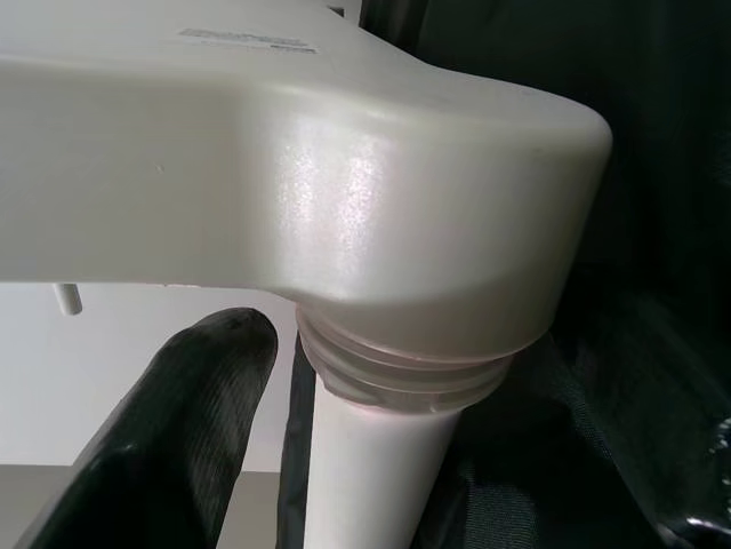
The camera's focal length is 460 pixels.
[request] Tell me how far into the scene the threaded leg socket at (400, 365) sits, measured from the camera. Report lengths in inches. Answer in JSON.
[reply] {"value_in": 2.8}
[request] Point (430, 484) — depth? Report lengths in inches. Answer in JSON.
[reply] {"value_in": 4.1}
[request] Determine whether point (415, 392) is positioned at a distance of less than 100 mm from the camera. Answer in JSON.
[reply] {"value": true}
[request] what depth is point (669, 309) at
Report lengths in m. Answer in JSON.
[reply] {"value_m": 0.070}
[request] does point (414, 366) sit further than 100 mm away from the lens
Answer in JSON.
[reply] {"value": false}
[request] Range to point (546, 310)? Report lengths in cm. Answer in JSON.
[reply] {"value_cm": 7.7}
